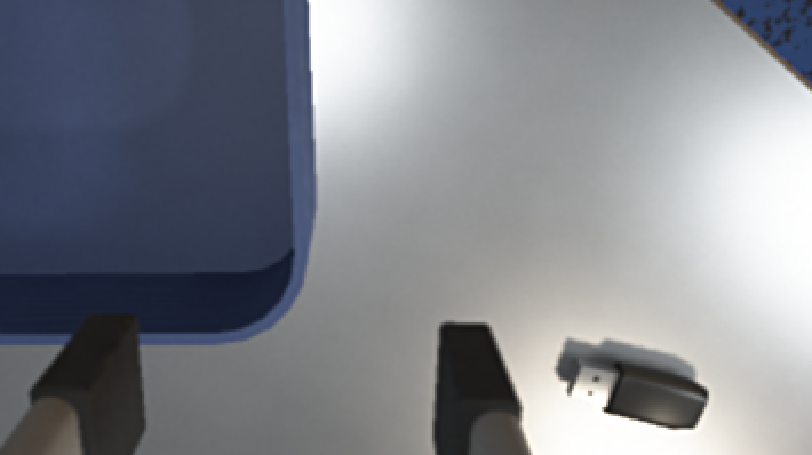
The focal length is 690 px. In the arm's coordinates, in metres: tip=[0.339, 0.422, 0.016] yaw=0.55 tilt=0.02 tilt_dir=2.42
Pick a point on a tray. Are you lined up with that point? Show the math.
Tray: at (14, 74)
Spot straight below the gripper: (314, 227)
Offset right in the picture ≈ -0.087 m
Offset up in the picture ≈ 0.046 m
Picture right, in the arm's axes = (cos(yaw), sin(yaw)) = (cos(0.55), sin(0.55)) = (0.853, 0.523)
Picture up, in the arm's axes = (-sin(yaw), cos(yaw)) = (-0.523, 0.853)
Move = offset right · picture right + offset up · picture up = -0.087 · (0.853, 0.523) + 0.046 · (-0.523, 0.853) = (-0.098, -0.006) m
Target = tip + move = (0.339, 0.422) + (-0.098, -0.006) = (0.241, 0.416) m
Distance to move = √((-0.098)² + (-0.006)²) = 0.098 m
Lined up (within 0.02 m)? 0.098 ≥ 0.02, so no
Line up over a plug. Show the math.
Plug: at (639, 394)
Spot straight below the gripper: (314, 227)
Offset right in the picture ≈ 0.100 m
Offset up in the picture ≈ -0.048 m
Picture right, in the arm's axes = (cos(yaw), sin(yaw)) = (cos(0.55), sin(0.55)) = (0.853, 0.523)
Picture up, in the arm's axes = (-sin(yaw), cos(yaw)) = (-0.523, 0.853)
Move = offset right · picture right + offset up · picture up = 0.100 · (0.853, 0.523) + (-0.048) · (-0.523, 0.853) = (0.110, 0.011) m
Target = tip + move = (0.339, 0.422) + (0.110, 0.011) = (0.449, 0.433) m
Distance to move = √(0.110² + 0.011²) = 0.111 m
Already lined up (within 0.02 m)? 0.111 ≥ 0.02, so no
